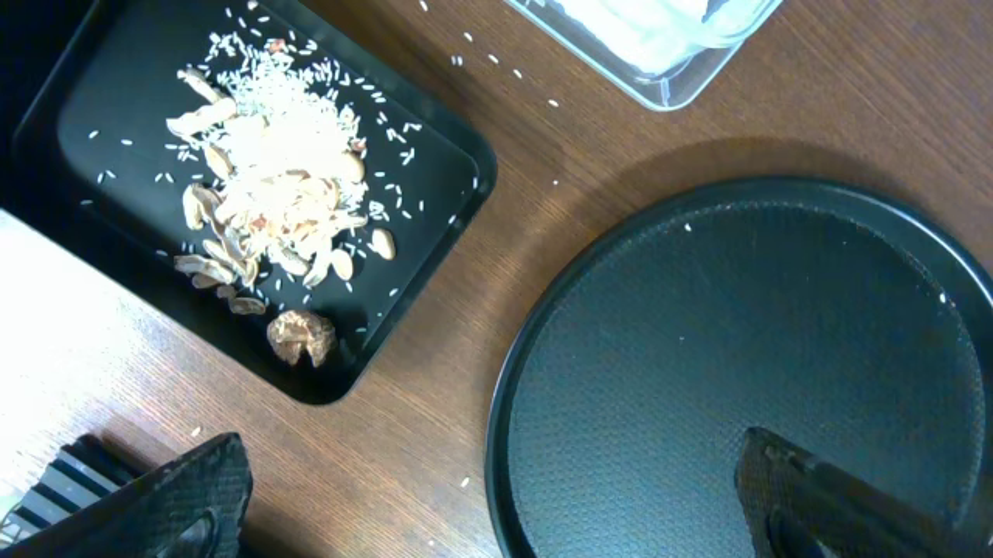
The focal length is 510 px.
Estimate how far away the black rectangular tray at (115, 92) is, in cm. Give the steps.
True size ≈ 25.9 cm
Edges: (66, 48), (423, 285)
Size in pixels = sqrt((423 - 66)^2 + (285 - 48)^2) = 429 px
Depth = focal length * true size / size in pixels = 510 * 25.9 / 429 = 30.8 cm
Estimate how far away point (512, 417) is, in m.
0.34
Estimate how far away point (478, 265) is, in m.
0.33
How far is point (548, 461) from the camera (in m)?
0.34
